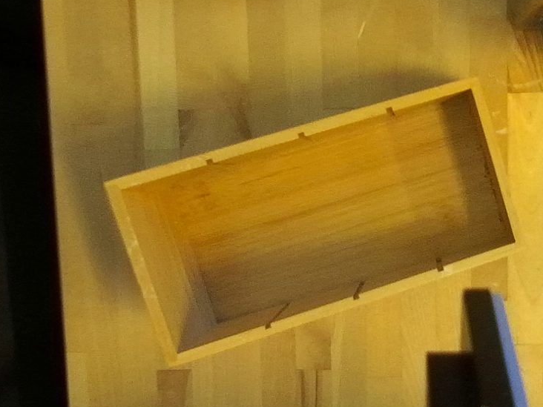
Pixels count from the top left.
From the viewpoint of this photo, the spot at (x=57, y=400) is 72 cm away.
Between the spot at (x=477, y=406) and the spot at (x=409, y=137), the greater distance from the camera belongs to the spot at (x=409, y=137).
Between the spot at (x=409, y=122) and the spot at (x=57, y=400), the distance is 40 cm.
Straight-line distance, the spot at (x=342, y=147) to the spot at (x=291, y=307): 13 cm.
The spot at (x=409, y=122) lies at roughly 59 cm from the camera.
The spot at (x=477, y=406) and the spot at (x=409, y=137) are 49 cm apart.
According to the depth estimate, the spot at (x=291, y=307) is 58 cm from the camera.
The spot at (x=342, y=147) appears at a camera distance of 60 cm.
